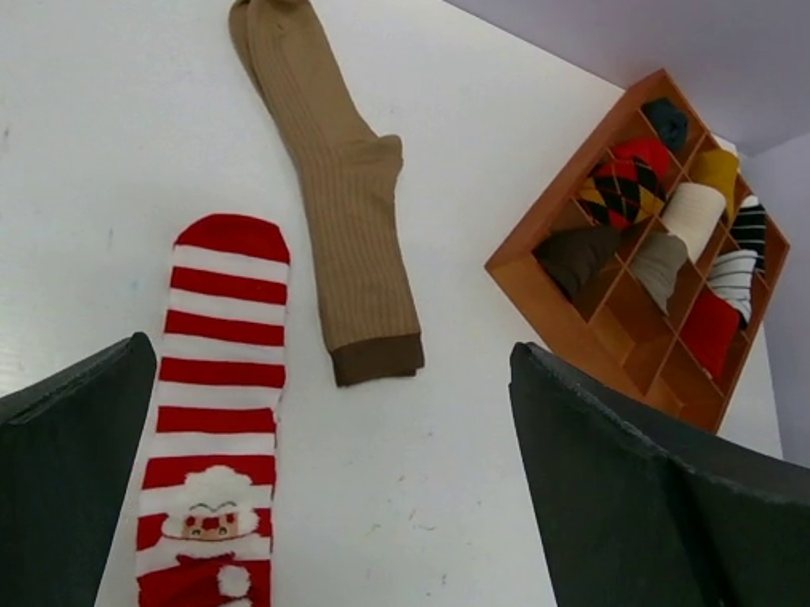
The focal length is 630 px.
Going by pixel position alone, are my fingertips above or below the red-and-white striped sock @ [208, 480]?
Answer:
above
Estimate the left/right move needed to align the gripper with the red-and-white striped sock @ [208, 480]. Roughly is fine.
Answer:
left 8 centimeters
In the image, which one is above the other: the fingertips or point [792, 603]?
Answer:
the fingertips
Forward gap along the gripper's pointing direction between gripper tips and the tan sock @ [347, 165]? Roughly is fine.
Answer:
30 centimeters
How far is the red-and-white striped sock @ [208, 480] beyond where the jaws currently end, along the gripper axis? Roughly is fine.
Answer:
6 centimeters
